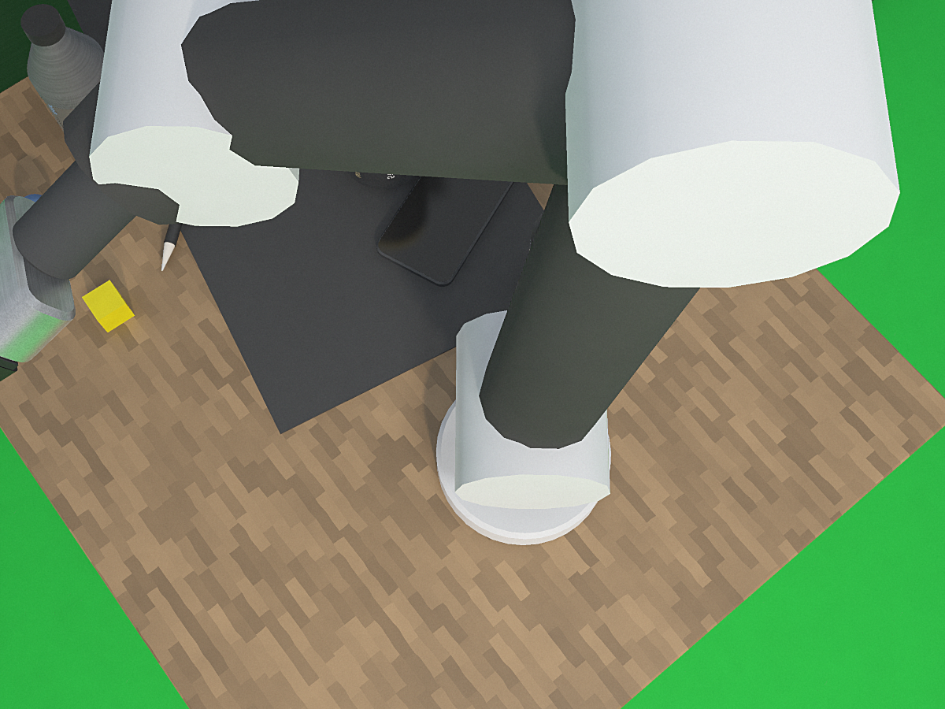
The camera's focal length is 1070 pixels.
Guess how far the block at (108, 306) is from the lens.
(1) 1.88 metres (2) 1.32 metres (3) 0.92 metres (4) 2.68 metres
(3) 0.92 metres
Depth estimate for the surface at (464, 207), please.
(1) 0.58 metres (2) 0.98 metres (3) 0.35 metres
(2) 0.98 metres
If I'm looking through this camera, how far away is the phone at (440, 225)?
(1) 0.97 metres (2) 0.69 metres
(1) 0.97 metres
How much extra distance from the camera does the surface at (450, 388) have compared with the surface at (457, 379)?
(1) 0.25 metres (2) 0.15 metres (3) 0.42 metres
(2) 0.15 metres
what is distance of the surface at (35, 102) to the camera
(1) 0.71 metres (2) 0.49 metres (3) 1.03 metres
(3) 1.03 metres
Compute the depth difference, the surface at (590, 707) minus the surface at (235, 183).
(1) 0.17 metres (2) 0.26 metres
(2) 0.26 metres
